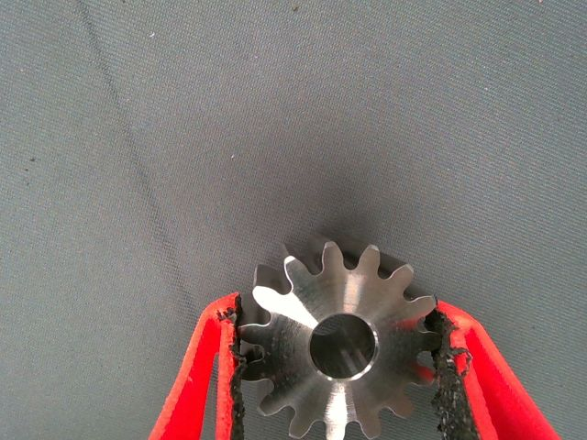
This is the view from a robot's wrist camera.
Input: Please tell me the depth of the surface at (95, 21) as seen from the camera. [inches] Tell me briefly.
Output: 4.4 in from the camera.
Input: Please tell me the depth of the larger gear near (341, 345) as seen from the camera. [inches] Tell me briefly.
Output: 3.3 in from the camera.
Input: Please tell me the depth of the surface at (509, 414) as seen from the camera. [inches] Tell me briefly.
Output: 2.5 in from the camera.
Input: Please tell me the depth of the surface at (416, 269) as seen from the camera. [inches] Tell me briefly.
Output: 5.2 in from the camera.
